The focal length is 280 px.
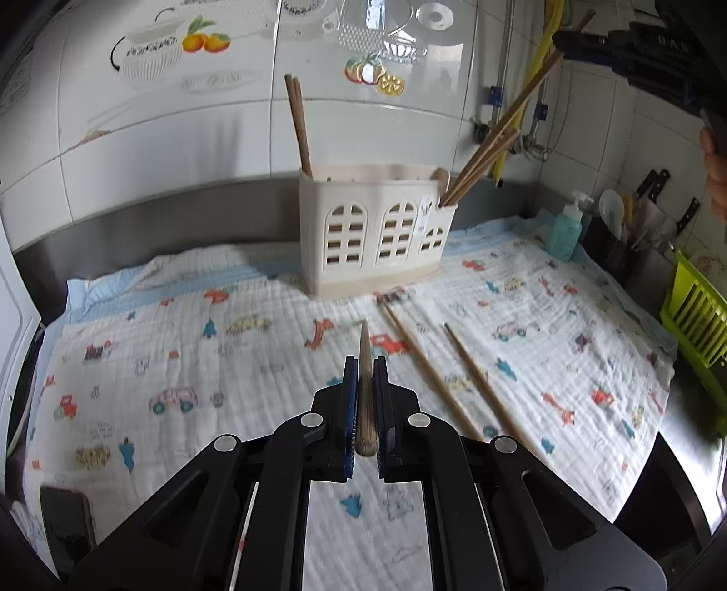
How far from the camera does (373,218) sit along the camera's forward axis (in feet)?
0.929

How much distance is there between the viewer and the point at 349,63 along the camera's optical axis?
292mm

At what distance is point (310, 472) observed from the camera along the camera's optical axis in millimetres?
61

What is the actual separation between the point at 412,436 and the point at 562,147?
30.17 inches

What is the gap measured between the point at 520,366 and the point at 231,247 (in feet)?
1.280

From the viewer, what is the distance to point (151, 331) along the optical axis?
0.246 metres

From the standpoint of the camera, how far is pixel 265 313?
0.295m

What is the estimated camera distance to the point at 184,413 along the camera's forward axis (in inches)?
7.36

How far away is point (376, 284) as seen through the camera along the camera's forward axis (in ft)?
1.128

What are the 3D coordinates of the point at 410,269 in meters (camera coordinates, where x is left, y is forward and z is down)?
(-0.057, 0.360, -0.031)

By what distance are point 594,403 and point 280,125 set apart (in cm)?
53.0

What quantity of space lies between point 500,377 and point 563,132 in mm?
649

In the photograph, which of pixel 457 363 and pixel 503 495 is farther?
pixel 457 363

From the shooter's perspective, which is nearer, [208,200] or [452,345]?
[452,345]

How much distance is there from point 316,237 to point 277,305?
0.092 m

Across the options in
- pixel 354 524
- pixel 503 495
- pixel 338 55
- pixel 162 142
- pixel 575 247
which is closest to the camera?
pixel 503 495

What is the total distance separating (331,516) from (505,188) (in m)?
0.642

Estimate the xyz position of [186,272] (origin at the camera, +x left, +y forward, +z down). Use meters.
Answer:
(0.238, 0.315, -0.029)

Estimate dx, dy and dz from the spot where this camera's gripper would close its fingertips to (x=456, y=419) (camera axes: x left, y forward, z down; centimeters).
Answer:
(-7.8, 8.7, 7.5)

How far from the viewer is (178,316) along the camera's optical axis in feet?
0.888

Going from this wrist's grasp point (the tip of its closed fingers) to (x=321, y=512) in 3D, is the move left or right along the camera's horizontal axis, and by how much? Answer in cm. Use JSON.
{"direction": "left", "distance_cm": 3.2}

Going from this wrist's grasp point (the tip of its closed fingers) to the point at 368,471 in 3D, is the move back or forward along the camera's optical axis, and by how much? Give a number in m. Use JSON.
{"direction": "forward", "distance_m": 0.048}

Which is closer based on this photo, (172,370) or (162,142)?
(172,370)

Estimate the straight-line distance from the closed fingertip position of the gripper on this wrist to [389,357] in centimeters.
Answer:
14.4

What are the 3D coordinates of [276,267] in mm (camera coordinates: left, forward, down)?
(123, 363, -36)

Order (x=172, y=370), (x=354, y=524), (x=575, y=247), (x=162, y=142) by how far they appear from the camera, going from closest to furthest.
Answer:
(x=354, y=524) < (x=172, y=370) < (x=162, y=142) < (x=575, y=247)

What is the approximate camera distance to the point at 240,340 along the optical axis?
261 millimetres
